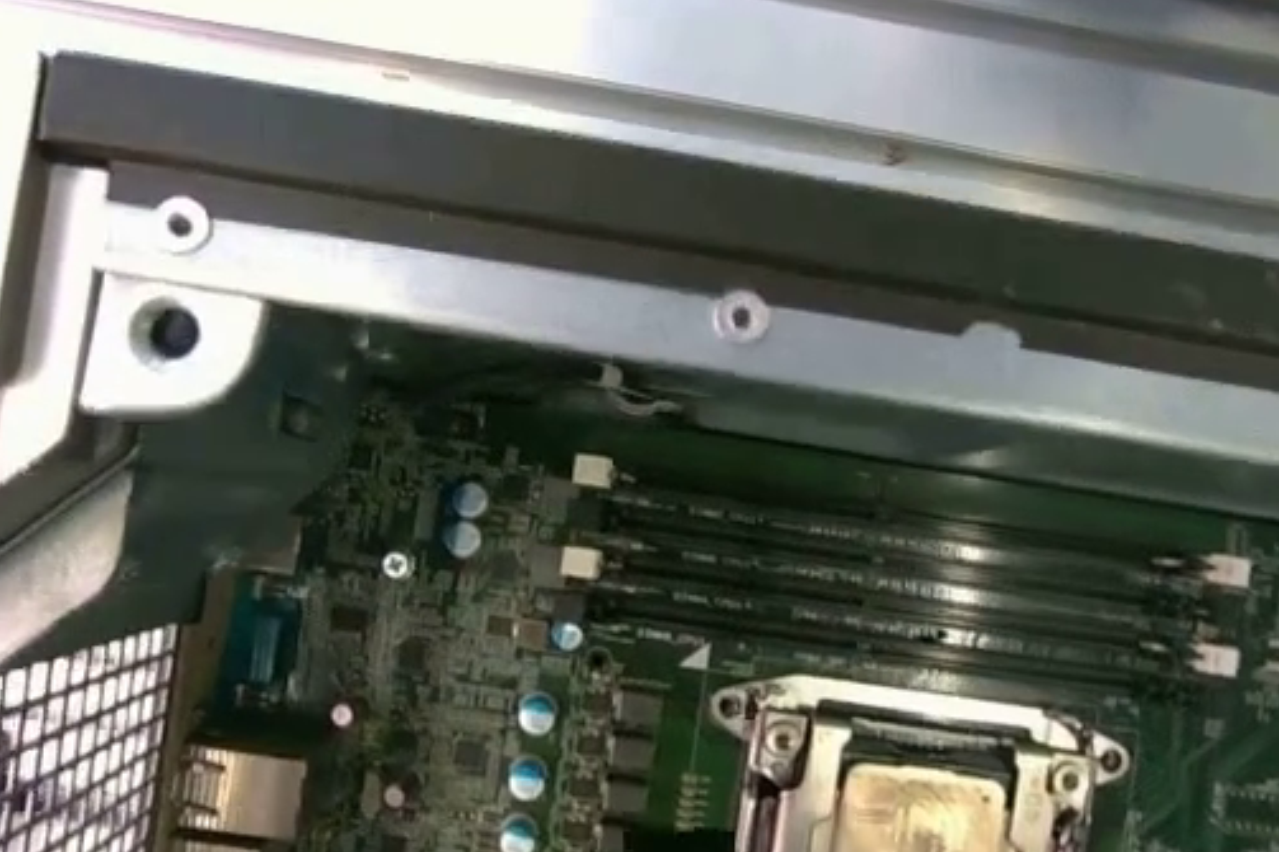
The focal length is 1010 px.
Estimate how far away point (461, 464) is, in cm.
23.6
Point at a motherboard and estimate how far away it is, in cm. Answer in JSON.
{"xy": [1097, 738], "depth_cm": 24.0}
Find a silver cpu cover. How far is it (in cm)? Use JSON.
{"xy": [909, 815], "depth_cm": 23.2}
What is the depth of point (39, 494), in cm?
9.6
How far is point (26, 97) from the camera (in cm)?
8.6
